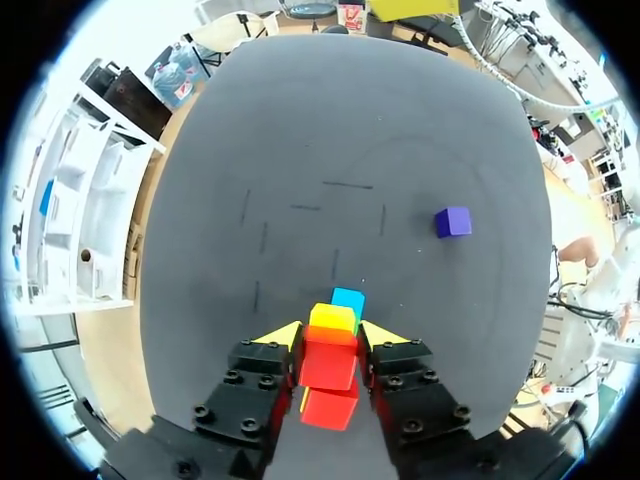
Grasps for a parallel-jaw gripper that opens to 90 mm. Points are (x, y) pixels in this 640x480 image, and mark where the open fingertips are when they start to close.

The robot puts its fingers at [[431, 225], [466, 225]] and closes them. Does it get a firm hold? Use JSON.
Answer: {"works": true}

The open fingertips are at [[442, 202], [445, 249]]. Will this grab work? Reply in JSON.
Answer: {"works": true}

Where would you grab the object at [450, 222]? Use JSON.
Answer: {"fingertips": [[443, 198], [451, 253]]}

